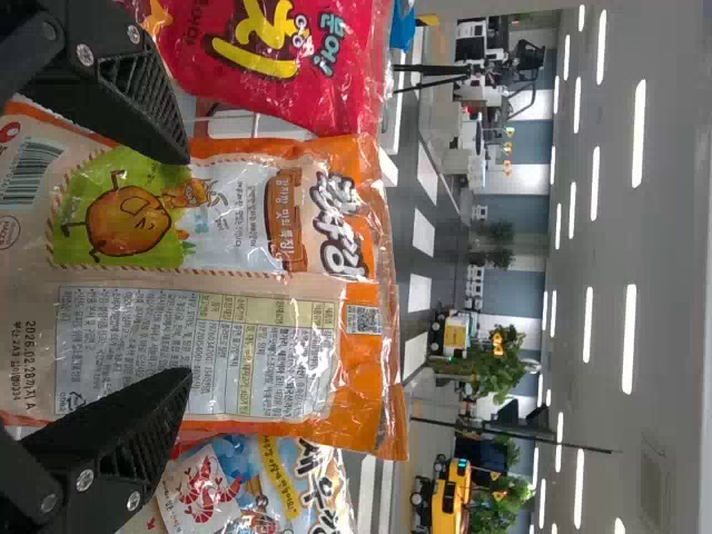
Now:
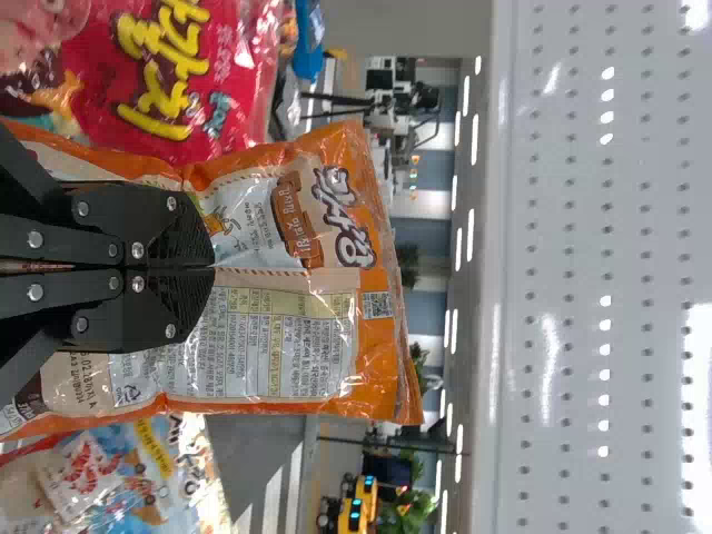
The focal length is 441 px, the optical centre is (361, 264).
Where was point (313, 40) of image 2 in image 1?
[405, 5]
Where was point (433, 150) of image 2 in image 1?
[529, 121]
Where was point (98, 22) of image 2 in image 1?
out of view
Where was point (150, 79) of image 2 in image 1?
[249, 2]
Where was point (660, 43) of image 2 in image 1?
out of view
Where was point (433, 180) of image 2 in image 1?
[530, 153]
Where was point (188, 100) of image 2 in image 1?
[294, 25]
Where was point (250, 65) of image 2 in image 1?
out of view
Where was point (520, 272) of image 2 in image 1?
out of view
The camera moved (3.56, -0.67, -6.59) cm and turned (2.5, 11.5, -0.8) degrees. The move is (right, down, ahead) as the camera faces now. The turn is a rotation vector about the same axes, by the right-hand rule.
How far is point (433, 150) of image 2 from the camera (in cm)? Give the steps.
Match in image 1: (529, 121)
Lens distortion: small
Without the rotation = (529, 121) rotated by (-2.5, -11.5, 0.8) degrees = (434, 151)
Parallax in x = 434 − 433 = 1 px, too small to triangulate
Estimated depth ≈ 815.0 cm
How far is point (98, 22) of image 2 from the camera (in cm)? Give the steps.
Match in image 1: out of view, so can't triangulate
Estimated depth ≈ 24.9 cm
